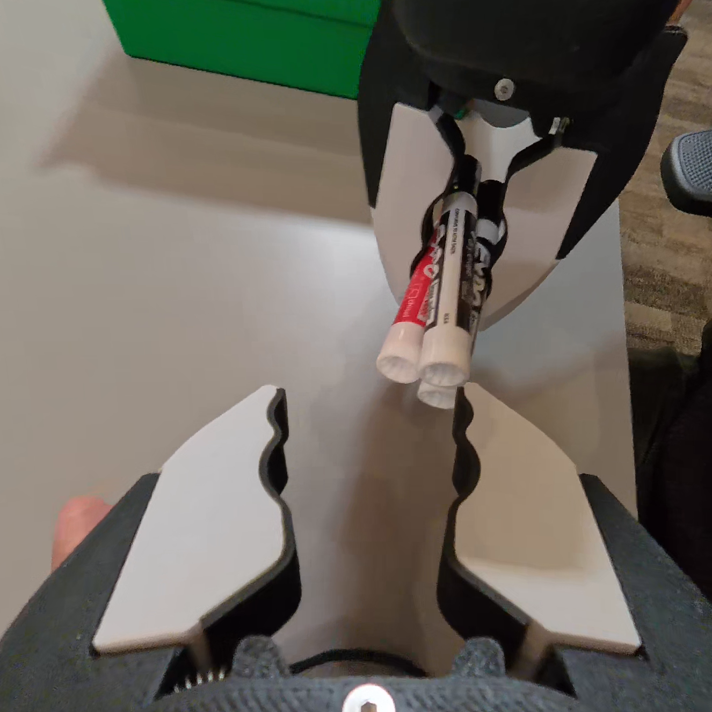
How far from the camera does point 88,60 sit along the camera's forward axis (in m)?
0.374

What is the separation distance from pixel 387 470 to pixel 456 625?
0.144 meters

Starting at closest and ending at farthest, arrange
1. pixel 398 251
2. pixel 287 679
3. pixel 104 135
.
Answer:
1. pixel 287 679
2. pixel 398 251
3. pixel 104 135

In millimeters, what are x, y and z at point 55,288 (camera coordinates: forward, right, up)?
(259, -167, 34)

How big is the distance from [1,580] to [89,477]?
5.1cm

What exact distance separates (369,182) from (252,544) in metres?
0.156

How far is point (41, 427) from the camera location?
0.214 meters

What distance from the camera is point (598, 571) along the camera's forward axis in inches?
2.55

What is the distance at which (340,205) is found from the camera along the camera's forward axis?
0.314 meters

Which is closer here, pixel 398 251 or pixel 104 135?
pixel 398 251

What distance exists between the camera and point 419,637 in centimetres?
17.2

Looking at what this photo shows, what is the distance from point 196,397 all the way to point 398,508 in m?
0.119

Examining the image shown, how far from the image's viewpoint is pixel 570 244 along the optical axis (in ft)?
0.575

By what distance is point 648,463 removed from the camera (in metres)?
0.291

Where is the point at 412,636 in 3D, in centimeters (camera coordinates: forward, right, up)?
(17.2, 2.5, -12.4)

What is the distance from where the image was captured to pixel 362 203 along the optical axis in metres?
0.317

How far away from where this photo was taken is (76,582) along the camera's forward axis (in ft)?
0.218

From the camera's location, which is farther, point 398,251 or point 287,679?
point 398,251

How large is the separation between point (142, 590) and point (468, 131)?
0.379 m

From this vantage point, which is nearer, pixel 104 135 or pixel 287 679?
pixel 287 679

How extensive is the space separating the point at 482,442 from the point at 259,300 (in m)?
0.195

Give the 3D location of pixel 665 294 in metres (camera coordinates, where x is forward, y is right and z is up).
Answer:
(1.300, 0.935, 0.173)

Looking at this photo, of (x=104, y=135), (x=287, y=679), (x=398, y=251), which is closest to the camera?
(x=287, y=679)
